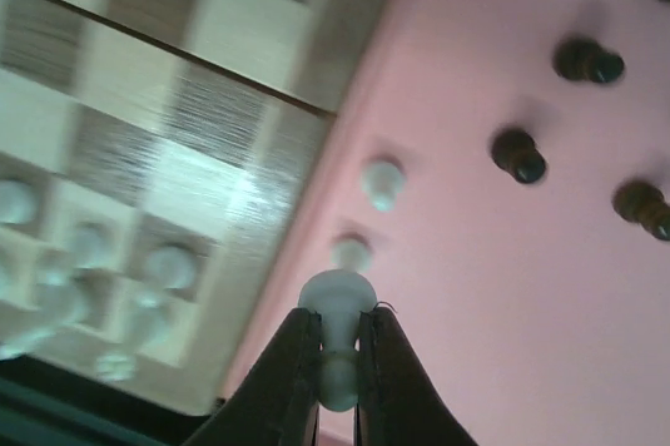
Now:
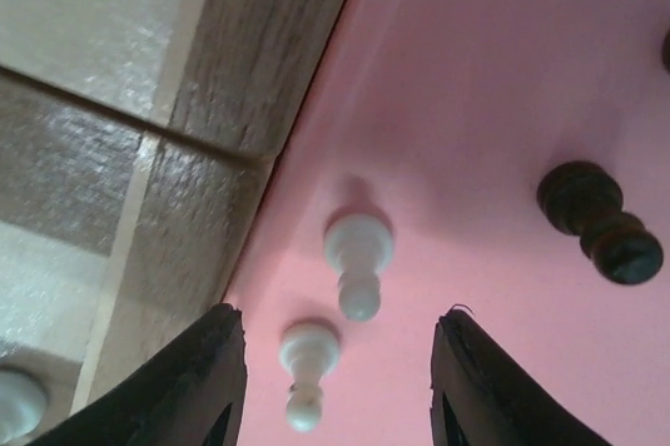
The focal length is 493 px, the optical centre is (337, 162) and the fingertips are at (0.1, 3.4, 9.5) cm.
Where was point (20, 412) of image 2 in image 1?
[179, 272]
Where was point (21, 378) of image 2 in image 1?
[182, 251]
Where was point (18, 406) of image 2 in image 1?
[178, 268]
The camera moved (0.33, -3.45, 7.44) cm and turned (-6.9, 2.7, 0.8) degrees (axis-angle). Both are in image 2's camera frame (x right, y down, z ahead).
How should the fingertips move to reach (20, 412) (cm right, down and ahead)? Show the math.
Match in image 1: (179, 272)
Lens distortion: small
Without the rotation = (179, 272) rotated by (6.9, -2.7, -0.8) degrees = (157, 215)
Shift in y = 215 - 412 = -197 px
Pixels from centre = 215 - 162 = 53 px
Depth = (focal length × move down - pixels from centre × move ahead) / shift = (493 × (-3.45) - 53 × 7.44) / (-197) = (-1700.85 - 394.32) / (-197) = -2095.17 / (-197) = 10.6 cm
Right of the camera ≈ -6.9 cm
Down from the camera ≈ 5.5 cm
From the fingertips = (right, down, depth) - fingertips = (-6.9, 5.5, 10.6) - (0.1, 3.4, 9.5) = (-7.0, 2.1, 1.1) cm
If I closed now, would that point be between the fingertips? no
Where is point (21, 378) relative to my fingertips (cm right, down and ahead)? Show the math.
Match in image 1: (182, 251)
Lens distortion: small
Without the rotation = (182, 251) rotated by (6.9, -2.7, -0.8) degrees = (159, 194)
Shift in y = 194 - 378 = -184 px
Pixels from centre = 194 - 162 = 32 px
Depth = (focal length × move down - pixels from centre × move ahead) / shift = (493 × (-3.45) - 32 × 7.44) / (-184) = (-1700.85 - 238.08) / (-184) = -1938.93 / (-184) = 10.5 cm
Right of the camera = (x - centre x) × depth / focal length = (21 - 337) × 10.5 / 493 = -6.7 cm
Down from the camera = (y - centre y) × depth / focal length = (378 - 162) × 10.5 / 493 = 4.6 cm
From the fingertips = (right, down, depth) - fingertips = (-6.7, 4.6, 10.5) - (0.1, 3.4, 9.5) = (-6.8, 1.2, 1.0) cm
If I closed now, would that point be between the fingertips? no
